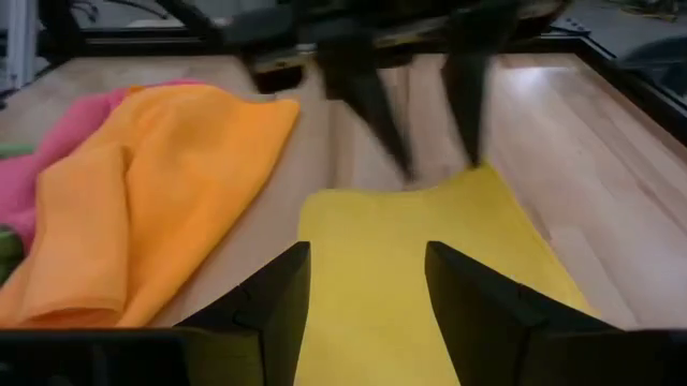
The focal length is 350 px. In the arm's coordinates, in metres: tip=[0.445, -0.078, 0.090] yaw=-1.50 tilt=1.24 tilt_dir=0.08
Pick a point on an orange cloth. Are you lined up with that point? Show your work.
Orange cloth: pixel (144, 197)
Going straight down, the gripper lands at: (366, 380)
Gap right in the picture ~ -0.145 m
Gap up in the picture ~ 0.106 m
Picture right, in the arm's axes = (cos(yaw), sin(yaw)) = (cos(-1.50), sin(-1.50)) = (0.071, -0.997)
Picture up, in the arm's axes = (-sin(yaw), cos(yaw)) = (0.997, 0.071)
Move = gap right * picture right + gap up * picture up = -0.145 * (0.071, -0.997) + 0.106 * (0.997, 0.071) = (0.095, 0.152) m
Target = tip + move = (0.445, -0.078) + (0.095, 0.152) = (0.540, 0.074) m
Distance to move = sqrt(0.095**2 + 0.152**2) = 0.179 m
Lined up (within 0.02 m)? 0.179 >= 0.02, so no
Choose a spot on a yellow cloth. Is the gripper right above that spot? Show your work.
Yellow cloth: pixel (373, 343)
Going straight down, the gripper lands at: (366, 380)
Gap right in the picture ~ 0.004 m
Gap up in the picture ~ 0.019 m
Picture right, in the arm's axes = (cos(yaw), sin(yaw)) = (cos(-1.50), sin(-1.50)) = (0.071, -0.997)
Picture up, in the arm's axes = (-sin(yaw), cos(yaw)) = (0.997, 0.071)
Move = gap right * picture right + gap up * picture up = 0.004 * (0.071, -0.997) + 0.019 * (0.997, 0.071) = (0.019, -0.003) m
Target = tip + move = (0.445, -0.078) + (0.019, -0.003) = (0.464, -0.081) m
Distance to move = sqrt(0.019**2 + (-0.003)**2) = 0.019 m
Lined up (within 0.02 m)? 0.019 < 0.02, so yes
